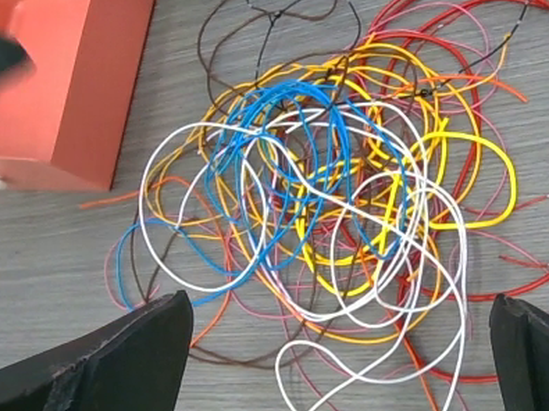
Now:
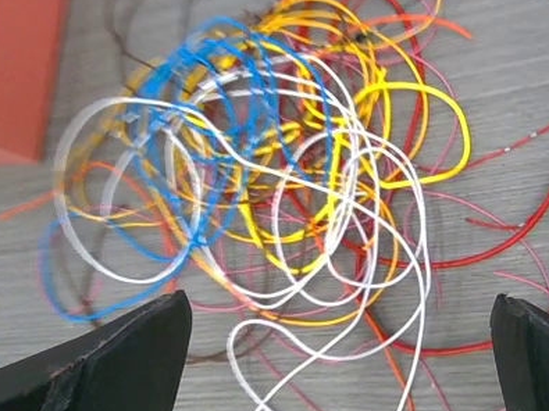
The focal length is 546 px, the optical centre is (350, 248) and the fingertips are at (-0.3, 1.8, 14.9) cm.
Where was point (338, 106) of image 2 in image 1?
[399, 148]
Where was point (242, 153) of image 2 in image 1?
[308, 179]
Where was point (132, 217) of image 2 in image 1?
[199, 228]
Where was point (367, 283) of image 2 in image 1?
[409, 308]
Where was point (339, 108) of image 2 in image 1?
[400, 150]
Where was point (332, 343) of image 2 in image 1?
[371, 367]
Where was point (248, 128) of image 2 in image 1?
[314, 159]
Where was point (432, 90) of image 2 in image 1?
[486, 142]
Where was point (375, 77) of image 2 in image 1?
[437, 125]
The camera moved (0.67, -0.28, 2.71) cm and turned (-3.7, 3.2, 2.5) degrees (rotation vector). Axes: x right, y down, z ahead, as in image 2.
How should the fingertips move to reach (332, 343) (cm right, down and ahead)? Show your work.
Match in image 1: (371, 367)
Lens distortion: small
Without the rotation = (371, 367) rotated by (3.7, -3.2, -2.5) degrees = (345, 330)
Shift in x = 345 - 332 = 13 px
Pixels from centre = 345 - 350 = -5 px
Depth = (focal length * move right - pixels from centre * move ahead) / shift = (546 * 0.67 - (-5) * 2.71) / 13 = (365.82 - (-13.55)) / 13 = 379.37 / 13 = 29.2 cm
Right of the camera = (x - centre x) * depth / focal length = (332 - 350) * 29.2 / 546 = -1.0 cm
Down from the camera = (y - centre y) * depth / focal length = (343 - 248) * 29.2 / 546 = 5.1 cm
Offset = (right, down, depth) - fingertips = (-1.0, 5.1, 29.2) - (-0.3, 1.8, 14.9) = (-0.7, 3.3, 14.3) cm
Between the fingers? no
